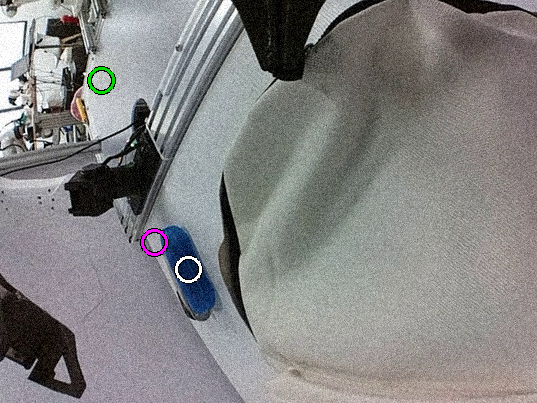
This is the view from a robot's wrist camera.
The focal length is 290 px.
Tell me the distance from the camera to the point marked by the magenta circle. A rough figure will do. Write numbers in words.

six hundred four millimetres

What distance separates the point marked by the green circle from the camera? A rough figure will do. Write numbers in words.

six hundred thirty-two millimetres

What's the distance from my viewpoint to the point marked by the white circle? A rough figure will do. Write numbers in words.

four hundred sixty-four millimetres

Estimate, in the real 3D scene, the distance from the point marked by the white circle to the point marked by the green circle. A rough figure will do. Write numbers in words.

five hundred eighty-three millimetres

